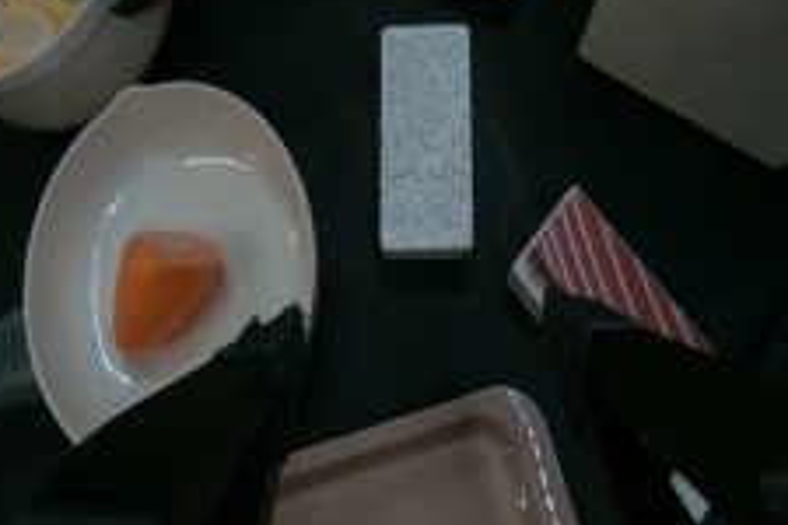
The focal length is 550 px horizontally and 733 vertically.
To end up at the white oval dish at pixel (250, 166), should the grey speckled block at pixel (425, 138) be nudged left or right? left
In this gripper camera view, is the grey speckled block at pixel (425, 138) too wide to fit between fingers that open to 0.015 metres? (Y/N) Y.
